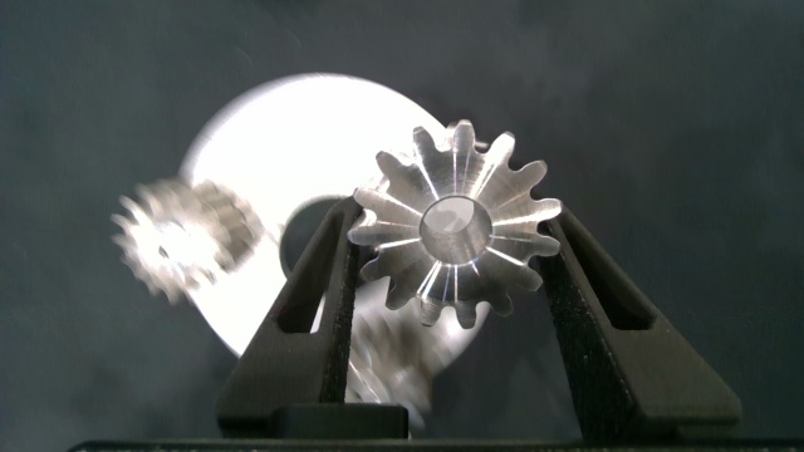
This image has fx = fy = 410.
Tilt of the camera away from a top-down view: 12°
